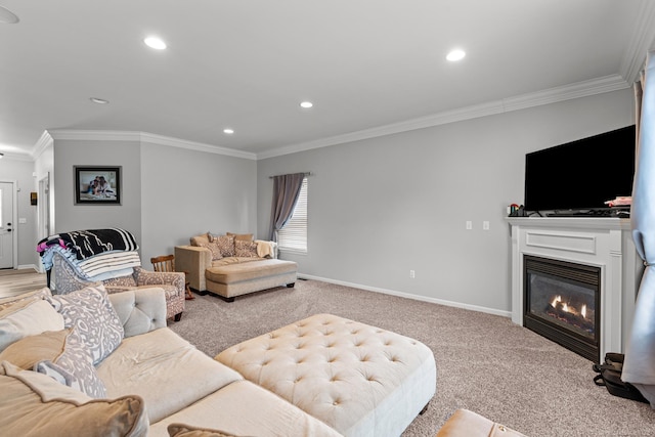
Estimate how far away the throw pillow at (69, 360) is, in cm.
112.3
